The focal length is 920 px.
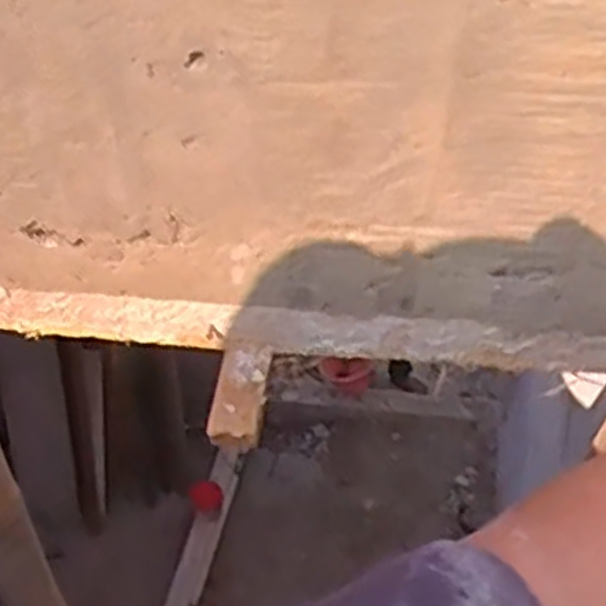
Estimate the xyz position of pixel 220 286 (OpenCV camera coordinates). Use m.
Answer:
(-0.042, -0.008, 0.463)

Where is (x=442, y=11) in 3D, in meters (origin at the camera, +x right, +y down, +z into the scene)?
(0.050, -0.104, 0.333)

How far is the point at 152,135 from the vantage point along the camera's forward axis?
39.4cm

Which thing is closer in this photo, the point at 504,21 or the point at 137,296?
the point at 504,21

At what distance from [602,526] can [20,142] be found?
0.285 metres

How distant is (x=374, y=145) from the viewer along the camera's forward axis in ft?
1.258

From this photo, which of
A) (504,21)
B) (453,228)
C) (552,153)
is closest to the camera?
(504,21)

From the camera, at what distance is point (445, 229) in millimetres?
415

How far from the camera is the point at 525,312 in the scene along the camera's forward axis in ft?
1.477

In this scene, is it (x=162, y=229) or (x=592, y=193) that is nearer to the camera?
(x=592, y=193)

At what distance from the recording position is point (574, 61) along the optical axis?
34.0 cm

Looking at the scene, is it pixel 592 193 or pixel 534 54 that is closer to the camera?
pixel 534 54

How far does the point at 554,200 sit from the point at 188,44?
166 mm

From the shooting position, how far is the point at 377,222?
416 mm

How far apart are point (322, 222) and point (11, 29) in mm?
157

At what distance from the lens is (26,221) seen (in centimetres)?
44.6

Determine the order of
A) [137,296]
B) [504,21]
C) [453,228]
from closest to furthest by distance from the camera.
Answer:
1. [504,21]
2. [453,228]
3. [137,296]

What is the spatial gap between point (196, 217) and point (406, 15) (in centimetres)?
14.3

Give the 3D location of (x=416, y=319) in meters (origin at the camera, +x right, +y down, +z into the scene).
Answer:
(0.056, 0.008, 0.463)

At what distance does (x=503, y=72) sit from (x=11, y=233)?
250 mm

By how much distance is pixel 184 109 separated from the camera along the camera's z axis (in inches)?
14.98

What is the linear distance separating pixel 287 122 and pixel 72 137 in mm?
98

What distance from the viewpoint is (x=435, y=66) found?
352 mm
